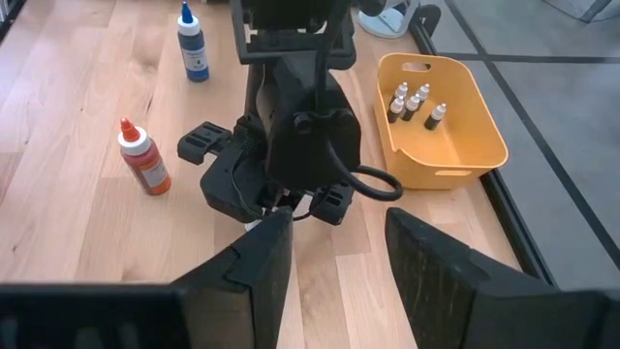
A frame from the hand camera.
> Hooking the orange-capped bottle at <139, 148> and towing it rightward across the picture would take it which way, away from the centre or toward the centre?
toward the centre
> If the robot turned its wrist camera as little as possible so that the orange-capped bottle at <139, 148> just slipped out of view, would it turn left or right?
right
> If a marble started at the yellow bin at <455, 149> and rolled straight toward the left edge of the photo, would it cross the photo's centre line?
yes
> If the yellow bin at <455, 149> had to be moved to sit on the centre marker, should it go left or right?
left
